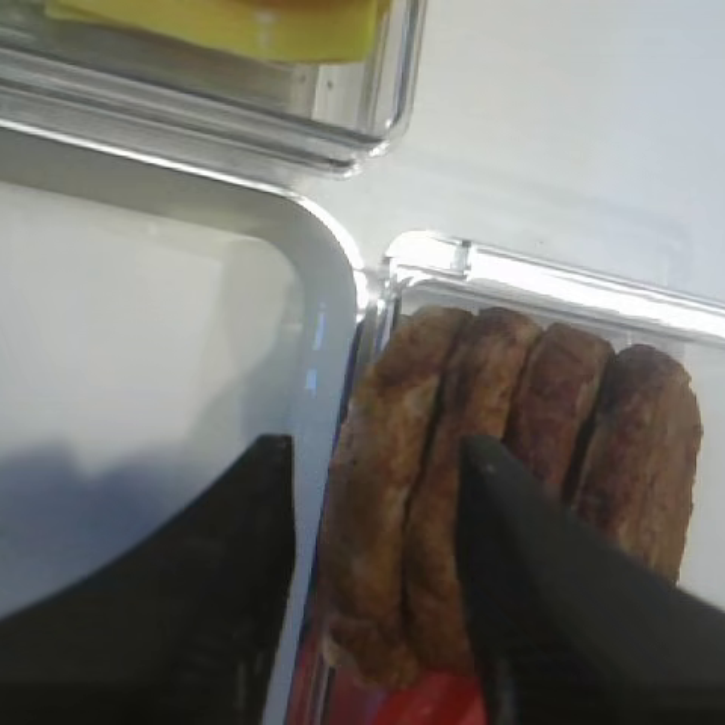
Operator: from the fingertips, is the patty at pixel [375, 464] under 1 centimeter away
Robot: no
